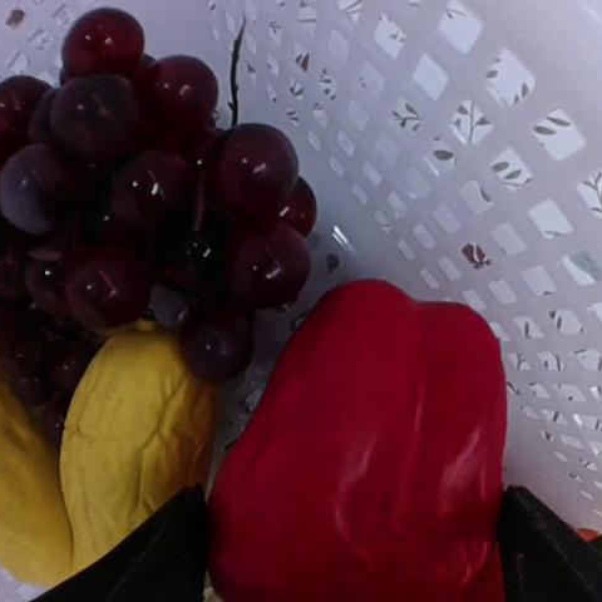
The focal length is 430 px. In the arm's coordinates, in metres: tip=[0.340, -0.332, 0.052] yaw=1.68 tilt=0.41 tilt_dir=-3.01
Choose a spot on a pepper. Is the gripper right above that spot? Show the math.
Pepper: pixel (358, 489)
Spot straight below the gripper: (353, 511)
Gap right in the image ≈ 0.001 m
Gap up in the image ≈ 0.016 m
Image right, in the arm's axes = (cos(yaw), sin(yaw)) = (cos(1.68), sin(1.68)) = (-0.109, 0.994)
Image up, in the arm's axes = (-sin(yaw), cos(yaw)) = (-0.994, -0.109)
Move = gap right · image right + gap up · image up = 0.001 · (-0.109, 0.994) + 0.016 · (-0.994, -0.109) = (-0.016, -0.001) m
New position = tip + move = (0.340, -0.332) + (-0.016, -0.001) = (0.324, -0.333) m
Distance to move = √((-0.016)² + (-0.001)²) = 0.016 m
Lined up (within 0.02 m)? 0.016 < 0.02, so yes
